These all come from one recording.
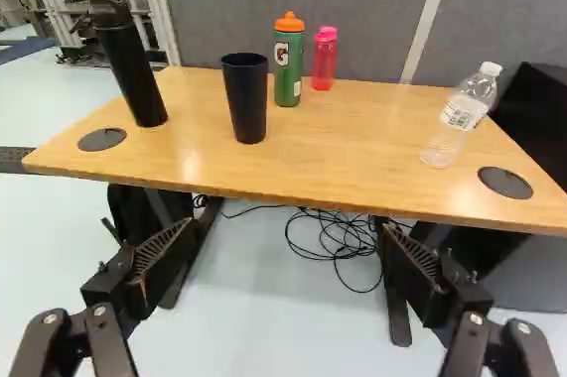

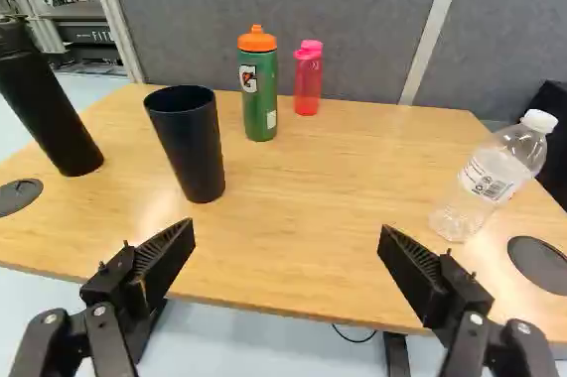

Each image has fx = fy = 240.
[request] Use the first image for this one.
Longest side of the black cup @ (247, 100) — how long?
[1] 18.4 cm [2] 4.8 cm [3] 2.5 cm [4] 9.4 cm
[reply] 1
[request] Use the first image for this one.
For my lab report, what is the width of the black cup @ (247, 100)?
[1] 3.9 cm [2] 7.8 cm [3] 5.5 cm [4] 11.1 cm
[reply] 2
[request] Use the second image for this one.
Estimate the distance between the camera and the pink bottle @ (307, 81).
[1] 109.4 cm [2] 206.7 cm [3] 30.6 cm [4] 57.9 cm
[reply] 4
